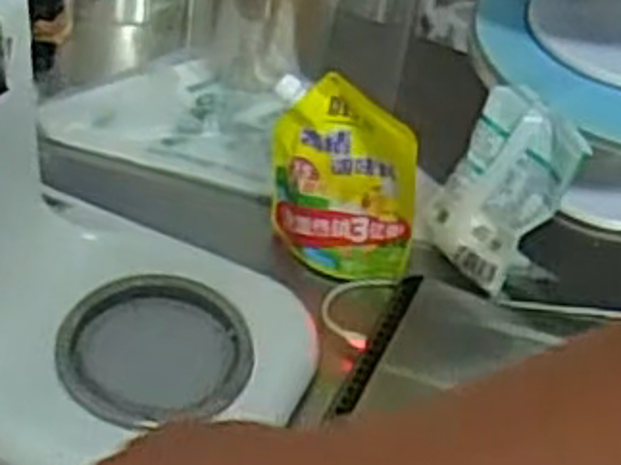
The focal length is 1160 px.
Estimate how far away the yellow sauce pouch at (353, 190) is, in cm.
88.5
